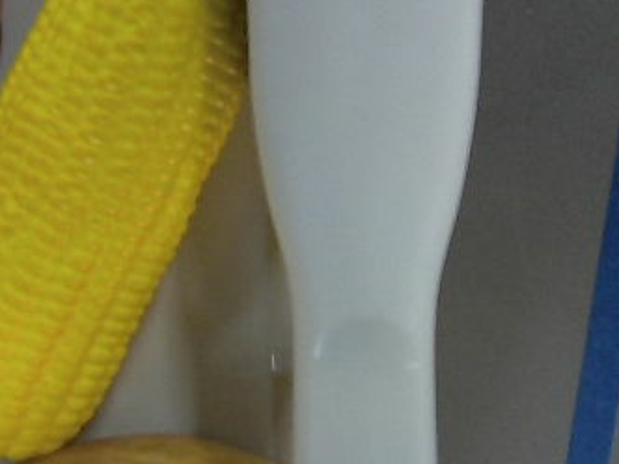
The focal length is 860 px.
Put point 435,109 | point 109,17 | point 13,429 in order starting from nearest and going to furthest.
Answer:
point 435,109 < point 109,17 < point 13,429

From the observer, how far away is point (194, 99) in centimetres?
17.7

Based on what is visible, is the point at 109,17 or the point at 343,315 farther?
the point at 109,17

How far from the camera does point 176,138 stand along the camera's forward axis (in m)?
0.179

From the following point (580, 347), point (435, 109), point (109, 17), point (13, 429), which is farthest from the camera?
point (580, 347)

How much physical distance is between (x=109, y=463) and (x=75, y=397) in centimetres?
1.8

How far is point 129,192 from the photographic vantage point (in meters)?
0.182

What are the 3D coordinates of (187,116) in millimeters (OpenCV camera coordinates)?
(-25, -24, 178)

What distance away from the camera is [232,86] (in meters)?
0.180

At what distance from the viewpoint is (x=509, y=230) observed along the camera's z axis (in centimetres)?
21.2

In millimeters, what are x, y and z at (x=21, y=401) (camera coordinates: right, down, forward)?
(-64, 38, 191)

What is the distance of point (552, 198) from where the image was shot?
0.690 feet

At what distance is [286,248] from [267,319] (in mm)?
98

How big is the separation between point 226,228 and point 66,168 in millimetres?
52

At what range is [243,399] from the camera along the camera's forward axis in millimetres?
225

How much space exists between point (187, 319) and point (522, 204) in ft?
0.295

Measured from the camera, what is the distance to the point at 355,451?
0.401 feet

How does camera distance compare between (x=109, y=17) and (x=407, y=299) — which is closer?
(x=407, y=299)

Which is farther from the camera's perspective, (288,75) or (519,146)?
(519,146)

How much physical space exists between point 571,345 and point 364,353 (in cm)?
10.8

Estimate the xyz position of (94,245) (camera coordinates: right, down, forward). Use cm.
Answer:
(-4.6, 0.3, 18.4)

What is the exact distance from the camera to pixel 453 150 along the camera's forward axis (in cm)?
12.3
